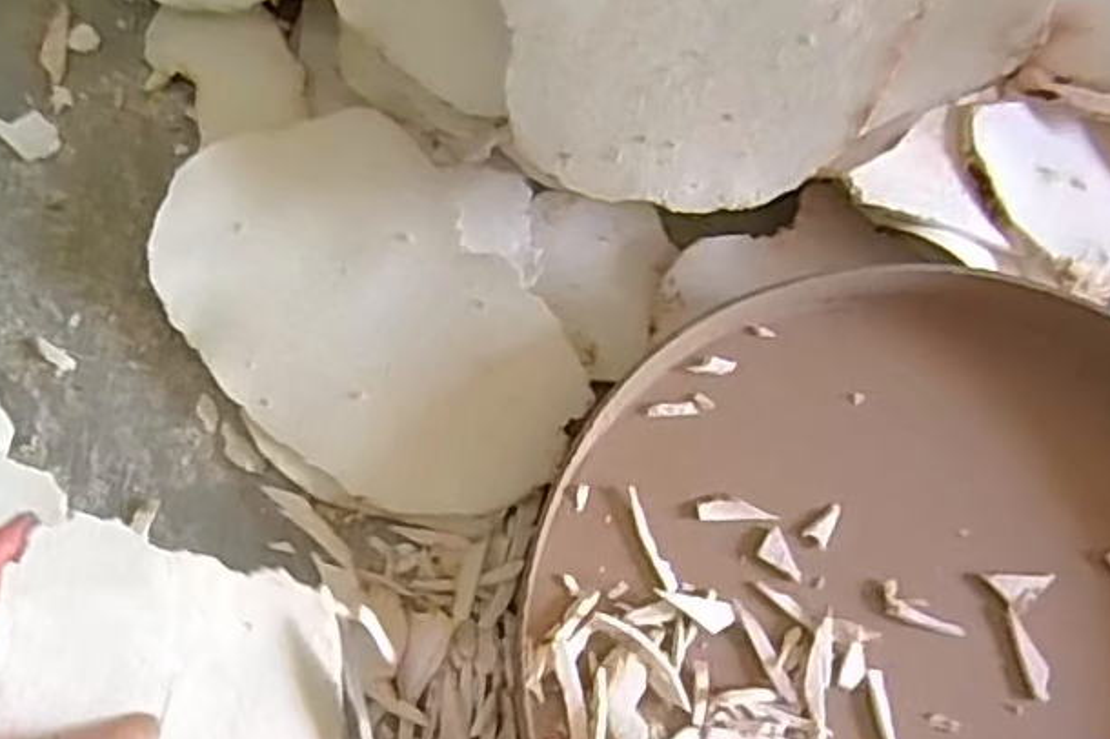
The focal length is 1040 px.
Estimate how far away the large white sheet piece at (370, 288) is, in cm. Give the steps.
Edge pixels: (167, 316), (559, 319)
True size: about 16.7 cm
Apparent size = sqrt((559 - 167)^2 + (319 - 316)^2) = 392 px
Depth = focal length * true size / apparent size = 1040 * 16.7 / 392 = 44.3 cm
